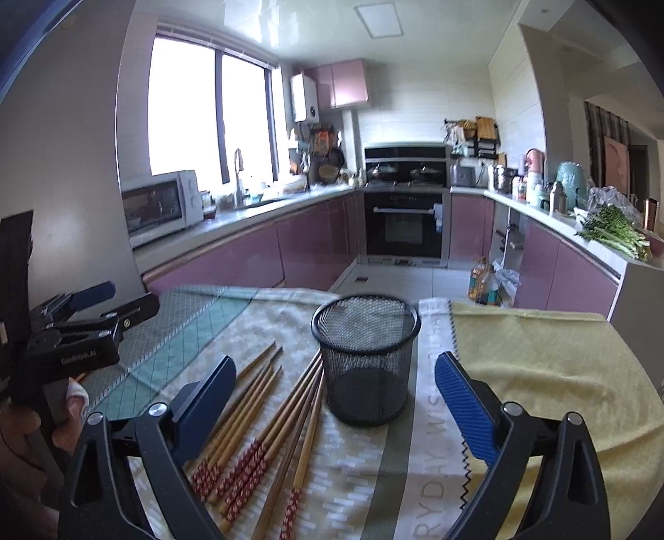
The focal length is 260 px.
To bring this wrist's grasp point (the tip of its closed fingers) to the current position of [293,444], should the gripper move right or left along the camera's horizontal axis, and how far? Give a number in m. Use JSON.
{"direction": "left", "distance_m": 0.037}

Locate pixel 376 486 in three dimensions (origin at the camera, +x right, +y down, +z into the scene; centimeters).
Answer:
(3.3, 15.1, 14.9)

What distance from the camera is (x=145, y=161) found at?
0.921 metres

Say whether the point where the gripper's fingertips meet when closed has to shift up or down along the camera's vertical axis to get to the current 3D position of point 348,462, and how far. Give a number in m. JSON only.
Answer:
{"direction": "down", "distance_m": 0.106}

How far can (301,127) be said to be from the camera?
7.279ft

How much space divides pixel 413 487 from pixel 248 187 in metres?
1.869

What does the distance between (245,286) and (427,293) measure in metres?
1.444

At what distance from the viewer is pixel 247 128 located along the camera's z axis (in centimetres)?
179.2

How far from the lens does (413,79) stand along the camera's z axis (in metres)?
1.996

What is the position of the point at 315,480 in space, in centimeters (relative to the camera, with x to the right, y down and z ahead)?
(-1.5, 15.5, 16.2)

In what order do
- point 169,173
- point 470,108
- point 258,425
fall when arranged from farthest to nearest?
point 470,108, point 169,173, point 258,425

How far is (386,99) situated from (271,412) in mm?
3046

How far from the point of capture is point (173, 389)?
0.255 metres

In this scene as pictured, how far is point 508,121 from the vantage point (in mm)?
1577

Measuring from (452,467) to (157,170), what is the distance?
1.664 meters

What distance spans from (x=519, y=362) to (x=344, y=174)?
105.80 inches

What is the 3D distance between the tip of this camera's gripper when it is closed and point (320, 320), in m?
0.090

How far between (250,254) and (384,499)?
100.2 cm

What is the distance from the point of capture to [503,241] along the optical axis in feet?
5.048

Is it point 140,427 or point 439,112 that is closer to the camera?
point 140,427

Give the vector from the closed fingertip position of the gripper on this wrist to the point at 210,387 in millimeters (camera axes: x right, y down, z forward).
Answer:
(-50, 3, -42)

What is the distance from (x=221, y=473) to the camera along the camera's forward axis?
0.534ft

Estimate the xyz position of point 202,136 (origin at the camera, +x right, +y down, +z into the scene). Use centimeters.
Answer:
(-90.4, -104.0, 136.2)

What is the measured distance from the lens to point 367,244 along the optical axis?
2.500 m

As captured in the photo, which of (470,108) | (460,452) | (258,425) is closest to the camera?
(460,452)

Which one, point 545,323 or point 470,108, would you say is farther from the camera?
point 470,108

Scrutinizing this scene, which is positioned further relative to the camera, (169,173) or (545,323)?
(169,173)
